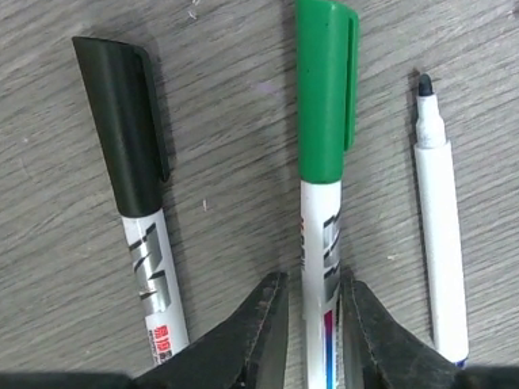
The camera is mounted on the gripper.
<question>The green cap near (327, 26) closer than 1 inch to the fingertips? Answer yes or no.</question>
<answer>No.</answer>
